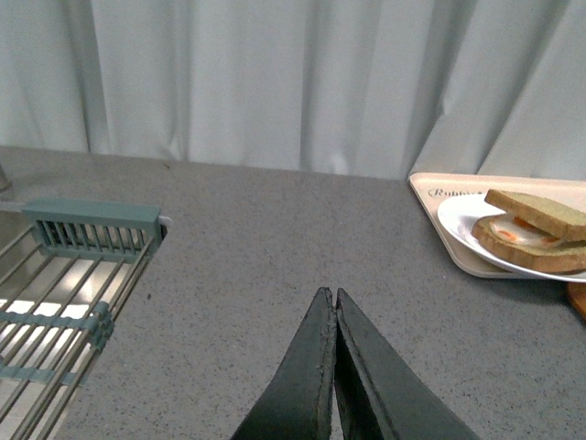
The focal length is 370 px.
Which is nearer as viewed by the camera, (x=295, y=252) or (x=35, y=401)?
(x=35, y=401)

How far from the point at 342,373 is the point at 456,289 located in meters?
0.410

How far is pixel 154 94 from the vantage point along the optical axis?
0.621m

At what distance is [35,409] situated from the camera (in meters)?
0.320

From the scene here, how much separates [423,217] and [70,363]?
1.657ft

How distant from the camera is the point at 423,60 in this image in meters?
0.561

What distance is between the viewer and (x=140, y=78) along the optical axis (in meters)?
0.601

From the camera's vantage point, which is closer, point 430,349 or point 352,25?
point 430,349

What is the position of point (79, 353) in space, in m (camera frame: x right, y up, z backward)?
(-0.220, -0.132, -0.373)

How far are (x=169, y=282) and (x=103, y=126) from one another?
405 millimetres

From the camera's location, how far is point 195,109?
624 millimetres

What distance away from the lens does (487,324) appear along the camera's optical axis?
399 mm

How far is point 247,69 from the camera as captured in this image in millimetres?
579

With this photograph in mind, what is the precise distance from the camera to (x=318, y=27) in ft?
1.787

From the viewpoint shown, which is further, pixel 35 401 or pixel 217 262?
pixel 217 262

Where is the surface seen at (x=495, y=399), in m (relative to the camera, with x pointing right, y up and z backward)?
(0.183, -0.157, -0.327)

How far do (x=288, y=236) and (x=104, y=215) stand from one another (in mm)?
253
